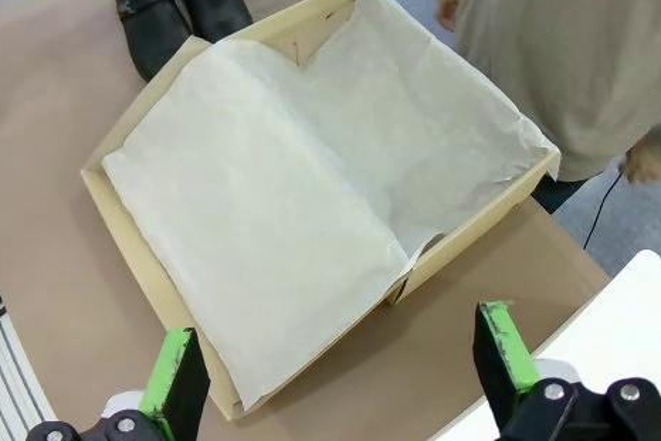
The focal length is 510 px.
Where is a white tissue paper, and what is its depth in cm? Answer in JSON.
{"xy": [287, 187], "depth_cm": 47.7}
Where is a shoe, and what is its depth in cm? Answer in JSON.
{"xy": [158, 31], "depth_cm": 64.9}
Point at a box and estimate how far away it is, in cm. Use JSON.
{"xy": [300, 29], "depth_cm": 61.8}
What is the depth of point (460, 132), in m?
0.598
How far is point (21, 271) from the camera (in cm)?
51.6
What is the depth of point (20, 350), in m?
0.582
